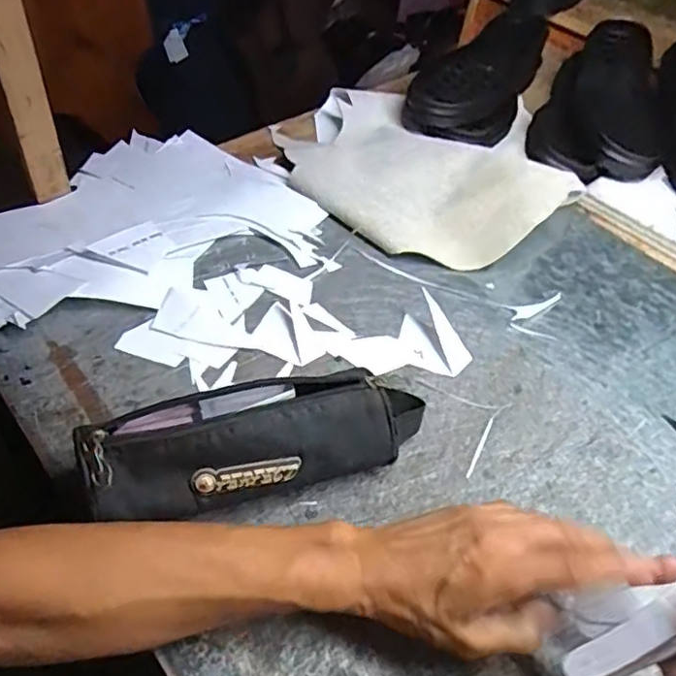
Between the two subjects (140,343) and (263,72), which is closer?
(140,343)

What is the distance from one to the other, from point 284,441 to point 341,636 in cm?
12.5

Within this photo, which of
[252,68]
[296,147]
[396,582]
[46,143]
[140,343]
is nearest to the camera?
[396,582]

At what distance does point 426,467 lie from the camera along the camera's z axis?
47.8cm

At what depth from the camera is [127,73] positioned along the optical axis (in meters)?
1.323

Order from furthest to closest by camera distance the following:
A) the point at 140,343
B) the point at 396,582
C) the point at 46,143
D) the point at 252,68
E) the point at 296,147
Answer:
1. the point at 252,68
2. the point at 296,147
3. the point at 46,143
4. the point at 140,343
5. the point at 396,582

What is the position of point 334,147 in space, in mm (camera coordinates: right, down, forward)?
(-8, -228, 734)

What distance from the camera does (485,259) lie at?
0.636 meters

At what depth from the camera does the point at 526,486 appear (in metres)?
0.483

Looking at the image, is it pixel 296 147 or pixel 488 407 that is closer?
pixel 488 407

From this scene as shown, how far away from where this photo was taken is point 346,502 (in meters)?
0.448

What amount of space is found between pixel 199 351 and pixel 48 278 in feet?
0.502

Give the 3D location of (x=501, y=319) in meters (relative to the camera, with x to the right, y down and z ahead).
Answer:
(0.152, -0.018, 0.601)

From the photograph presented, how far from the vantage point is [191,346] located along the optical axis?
1.703 feet

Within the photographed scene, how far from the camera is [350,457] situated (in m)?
0.431

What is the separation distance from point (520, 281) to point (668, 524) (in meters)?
0.260

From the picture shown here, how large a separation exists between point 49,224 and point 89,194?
0.216 feet

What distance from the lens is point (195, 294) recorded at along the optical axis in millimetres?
557

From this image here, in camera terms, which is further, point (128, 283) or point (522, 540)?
point (128, 283)

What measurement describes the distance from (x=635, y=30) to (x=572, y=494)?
683 mm

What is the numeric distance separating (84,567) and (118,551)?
0.067ft

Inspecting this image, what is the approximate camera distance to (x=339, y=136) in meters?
0.744

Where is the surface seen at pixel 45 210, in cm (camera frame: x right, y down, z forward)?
(-30.3, -13.1, 59.8)
